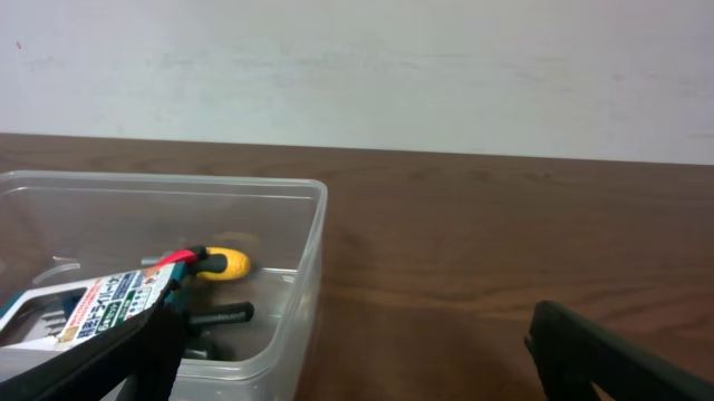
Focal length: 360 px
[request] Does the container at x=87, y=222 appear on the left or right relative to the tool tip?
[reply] Hmm, left.
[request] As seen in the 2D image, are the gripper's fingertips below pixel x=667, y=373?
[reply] No.
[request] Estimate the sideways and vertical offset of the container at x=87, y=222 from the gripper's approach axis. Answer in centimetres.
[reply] Move 26.2 centimetres to the left and 9.5 centimetres down.
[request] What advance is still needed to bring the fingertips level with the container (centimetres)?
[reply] 23.6 centimetres ahead.
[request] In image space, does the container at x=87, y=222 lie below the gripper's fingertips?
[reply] No.
